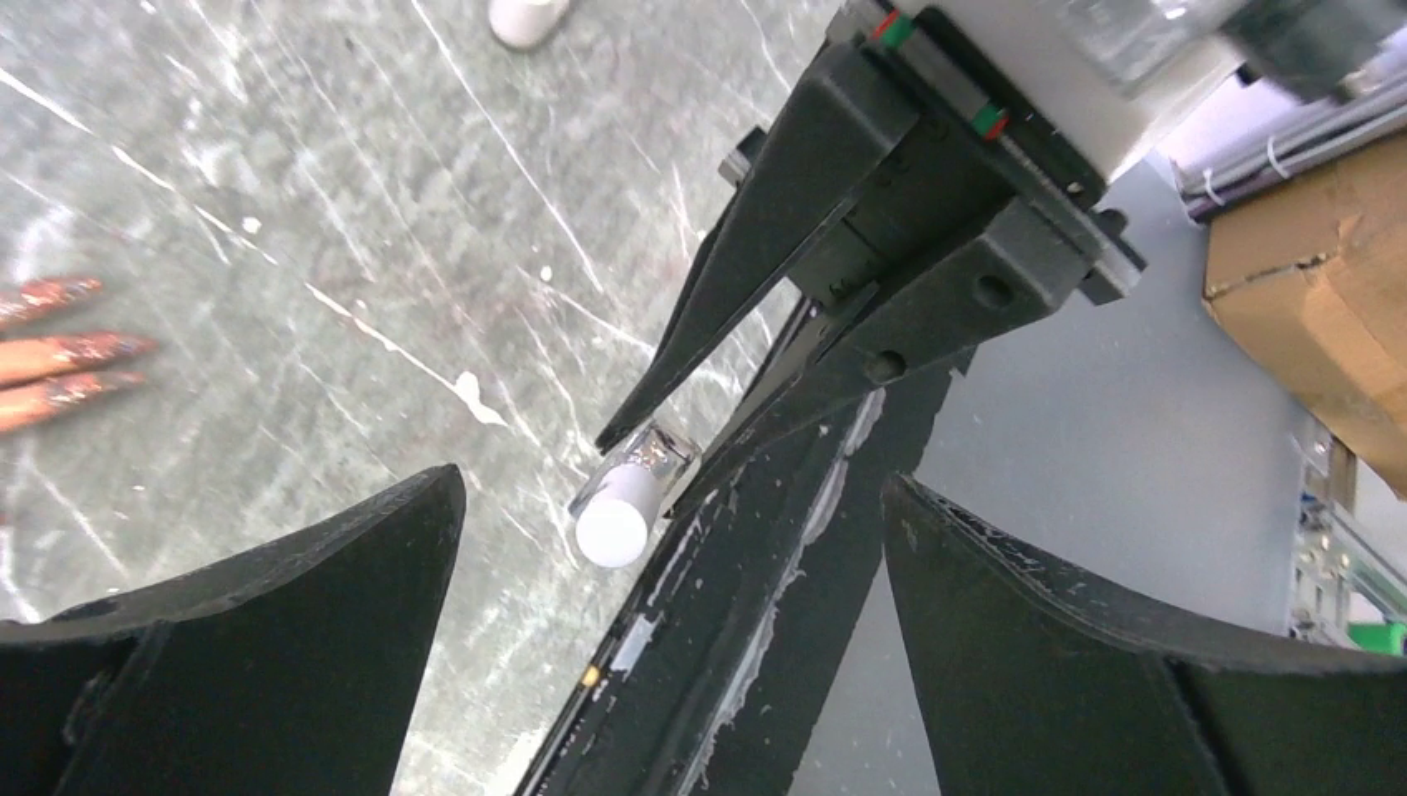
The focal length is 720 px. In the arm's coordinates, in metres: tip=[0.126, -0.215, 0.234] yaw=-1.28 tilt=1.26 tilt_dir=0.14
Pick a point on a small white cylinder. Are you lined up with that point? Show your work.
Small white cylinder: pixel (613, 523)
Going straight down, the gripper lands at: (647, 498)
Gap right in the image ≈ -0.010 m
Gap up in the image ≈ -0.008 m
Image right, in the arm's axes = (cos(yaw), sin(yaw)) = (cos(-1.28), sin(-1.28)) = (0.287, -0.958)
Image up, in the arm's axes = (-sin(yaw), cos(yaw)) = (0.958, 0.287)
Move = gap right × image right + gap up × image up = -0.010 × (0.287, -0.958) + (-0.008) × (0.958, 0.287) = (-0.011, 0.007) m
New position = tip + move = (0.126, -0.215) + (-0.011, 0.007) = (0.115, -0.208) m
Length of the move = √((-0.011)² + 0.007²) = 0.013 m
Lined up (within 0.02 m)? 0.013 < 0.02, so yes
